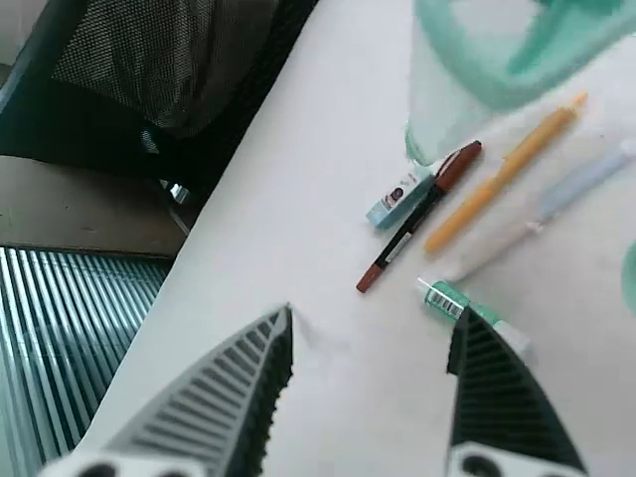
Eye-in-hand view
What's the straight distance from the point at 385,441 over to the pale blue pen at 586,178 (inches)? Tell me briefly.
Close to 9 in.
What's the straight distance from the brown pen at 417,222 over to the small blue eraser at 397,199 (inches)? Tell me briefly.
Close to 1 in.
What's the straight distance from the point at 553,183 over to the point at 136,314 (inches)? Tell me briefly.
Close to 39 in.
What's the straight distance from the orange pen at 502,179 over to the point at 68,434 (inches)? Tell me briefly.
Close to 32 in.
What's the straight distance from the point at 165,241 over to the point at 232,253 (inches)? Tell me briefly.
Close to 34 in.
